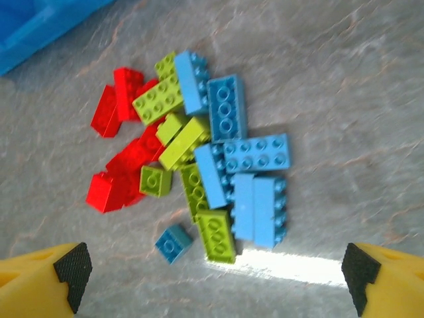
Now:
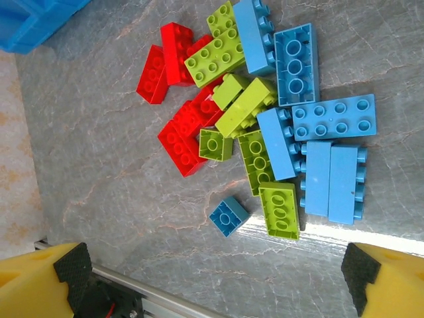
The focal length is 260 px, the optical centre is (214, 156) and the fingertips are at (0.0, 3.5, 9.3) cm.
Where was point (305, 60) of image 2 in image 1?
[234, 104]
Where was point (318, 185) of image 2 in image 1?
[245, 212]
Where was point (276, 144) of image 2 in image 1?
[210, 176]
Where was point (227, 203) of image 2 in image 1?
[171, 231]
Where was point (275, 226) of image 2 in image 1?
[214, 252]
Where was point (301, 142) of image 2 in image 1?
[231, 174]
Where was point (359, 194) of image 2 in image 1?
[278, 220]
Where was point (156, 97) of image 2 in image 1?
[109, 131]
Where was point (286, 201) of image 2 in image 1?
[221, 228]
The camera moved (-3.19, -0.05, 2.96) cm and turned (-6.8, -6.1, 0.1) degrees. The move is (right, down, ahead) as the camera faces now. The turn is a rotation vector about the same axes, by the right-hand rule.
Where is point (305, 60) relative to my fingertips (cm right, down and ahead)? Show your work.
Match in image 1: (234, 104)
Lens distortion: small
Without the rotation = (234, 104) rotated by (6.8, 6.1, -0.1) degrees = (263, 70)
Parallax in x = 263 - 305 = -42 px
Pixels from centre = 263 - 214 = 49 px
Depth = (focal length * move right - pixels from centre * move ahead) / parallax = (260 * (-3.19) - 49 * 2.96) / (-42) = (-829.4 - 145.04) / (-42) = -974.44 / (-42) = 23.2 cm
Right of the camera ≈ 8.2 cm
Down from the camera ≈ -8.7 cm
Offset = (right, down, depth) - fingertips = (8.2, -8.7, 23.2) - (0.0, 3.5, 9.3) = (8.2, -12.2, 13.9) cm
If I closed now, would that point be between the fingertips? no
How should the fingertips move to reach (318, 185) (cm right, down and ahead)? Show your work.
Match in image 1: (245, 212)
Lens distortion: small
Without the rotation = (245, 212) rotated by (6.8, 6.1, -0.1) degrees = (273, 181)
Parallax in x = 273 - 318 = -45 px
Pixels from centre = 273 - 214 = 59 px
Depth = (focal length * move right - pixels from centre * move ahead) / parallax = (260 * (-3.19) - 59 * 2.96) / (-45) = (-829.4 - 174.64) / (-45) = -1004.04 / (-45) = 22.3 cm
Right of the camera = (x - centre x) * depth / focal length = (318 - 214) * 22.3 / 260 = 8.9 cm
Down from the camera = (y - centre y) * depth / focal length = (185 - 156) * 22.3 / 260 = 2.5 cm
Offset = (right, down, depth) - fingertips = (8.9, 2.5, 22.3) - (0.0, 3.5, 9.3) = (8.9, -1.0, 13.0) cm
If I closed now, would that point be between the fingertips? no
